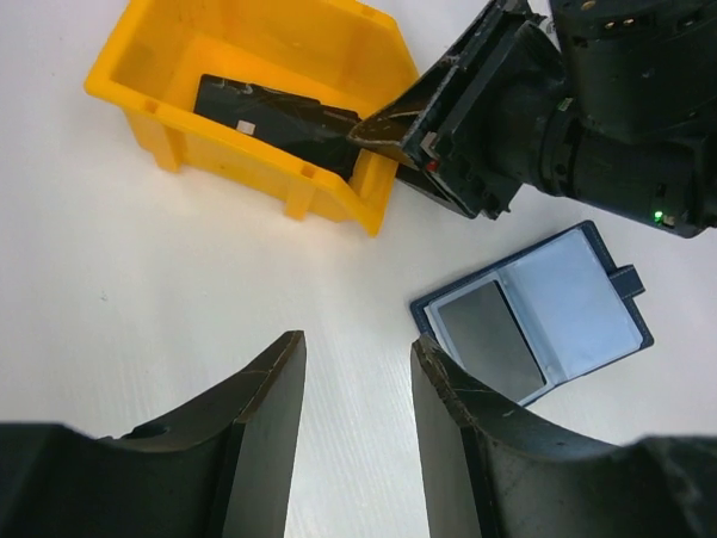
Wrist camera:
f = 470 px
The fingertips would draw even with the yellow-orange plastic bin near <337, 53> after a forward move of 26 cm.
